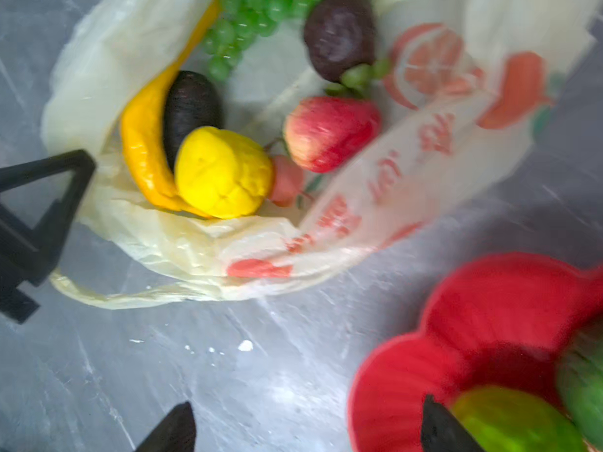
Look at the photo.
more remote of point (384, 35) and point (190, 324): point (190, 324)
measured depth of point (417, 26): 252 millimeters
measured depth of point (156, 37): 212 millimeters
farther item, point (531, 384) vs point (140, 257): point (140, 257)
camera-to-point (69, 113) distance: 222 millimeters
